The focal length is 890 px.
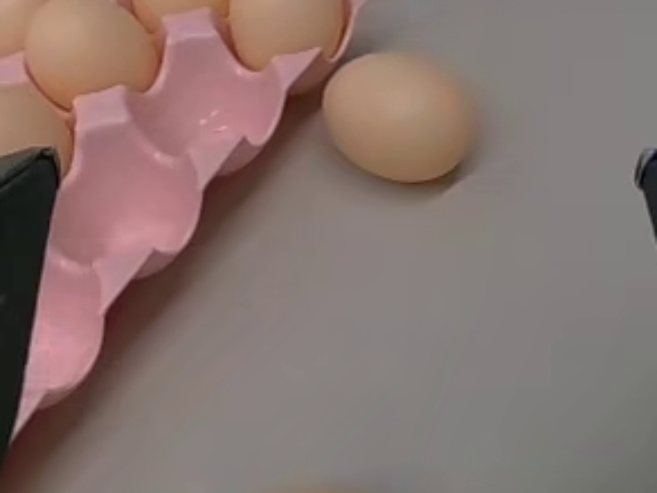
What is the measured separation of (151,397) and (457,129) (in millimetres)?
114

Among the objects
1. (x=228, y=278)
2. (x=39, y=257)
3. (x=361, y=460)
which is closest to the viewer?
(x=39, y=257)

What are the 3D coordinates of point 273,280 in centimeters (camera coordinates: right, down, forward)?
(-1.6, 0.9, 26.2)

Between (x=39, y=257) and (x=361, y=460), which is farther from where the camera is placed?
(x=361, y=460)

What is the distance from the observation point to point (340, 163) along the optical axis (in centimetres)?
28.5

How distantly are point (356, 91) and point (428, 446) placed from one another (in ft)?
0.335

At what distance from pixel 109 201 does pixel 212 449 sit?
79mm

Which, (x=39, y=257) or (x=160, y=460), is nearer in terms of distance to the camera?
(x=39, y=257)

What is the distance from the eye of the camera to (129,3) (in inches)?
11.95

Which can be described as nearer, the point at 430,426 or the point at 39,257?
the point at 39,257

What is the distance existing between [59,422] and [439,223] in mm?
121

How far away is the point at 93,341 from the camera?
0.757 feet

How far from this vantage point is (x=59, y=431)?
9.57 inches

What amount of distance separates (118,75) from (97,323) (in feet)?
0.282

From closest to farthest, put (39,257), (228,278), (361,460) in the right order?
(39,257)
(361,460)
(228,278)

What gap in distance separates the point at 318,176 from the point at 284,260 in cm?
3.3

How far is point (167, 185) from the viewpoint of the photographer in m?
0.258

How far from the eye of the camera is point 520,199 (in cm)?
26.6

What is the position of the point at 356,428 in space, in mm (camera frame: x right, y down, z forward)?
(7, 45, 232)

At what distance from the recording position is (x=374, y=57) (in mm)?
268

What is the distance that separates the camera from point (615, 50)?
297 mm

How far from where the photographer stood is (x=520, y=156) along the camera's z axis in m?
0.276

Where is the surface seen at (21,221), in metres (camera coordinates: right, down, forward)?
(-0.031, -0.002, 0.088)
